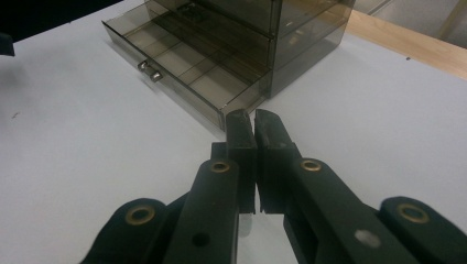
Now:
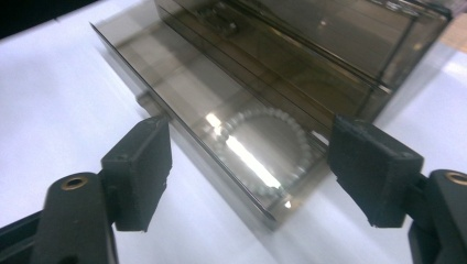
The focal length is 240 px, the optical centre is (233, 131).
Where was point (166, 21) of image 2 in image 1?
[155, 21]
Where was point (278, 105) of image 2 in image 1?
[232, 68]
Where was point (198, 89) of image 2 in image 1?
[179, 62]
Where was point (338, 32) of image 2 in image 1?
[249, 11]
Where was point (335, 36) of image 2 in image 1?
[248, 14]
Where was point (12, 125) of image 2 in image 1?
[48, 90]
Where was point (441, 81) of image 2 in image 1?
[338, 52]
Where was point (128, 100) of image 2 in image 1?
[130, 71]
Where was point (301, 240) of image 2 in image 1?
hidden
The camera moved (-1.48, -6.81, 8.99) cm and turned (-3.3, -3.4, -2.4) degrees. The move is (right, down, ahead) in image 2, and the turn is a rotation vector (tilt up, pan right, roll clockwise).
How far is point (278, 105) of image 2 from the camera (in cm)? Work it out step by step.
In image 1: (232, 68)
Lens distortion: small
Corrected for the turn = (232, 68) rotated by (3.3, 3.4, 2.4) degrees = (249, 53)
Shift in y = 53 − 105 = -52 px
Pixels from centre = 53 − 131 = -78 px
Depth = (focal length × move down − pixels from centre × move ahead) ÷ shift = (240 × (-6.81) − (-78) × 8.99) ÷ (-52) = (-1634.4 − (-701.22)) ÷ (-52) = -933.18 ÷ (-52) = 17.9 cm
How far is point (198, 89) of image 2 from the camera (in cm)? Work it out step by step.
In image 1: (179, 62)
Lens distortion: small
Corrected for the turn = (179, 62) rotated by (3.3, 3.4, 2.4) degrees = (196, 46)
Shift in y = 46 − 89 = -43 px
Pixels from centre = 46 − 131 = -85 px
Depth = (focal length × move down − pixels from centre × move ahead) ÷ shift = (240 × (-6.81) − (-85) × 8.99) ÷ (-43) = (-1634.4 − (-764.15)) ÷ (-43) = -870.25 ÷ (-43) = 20.2 cm
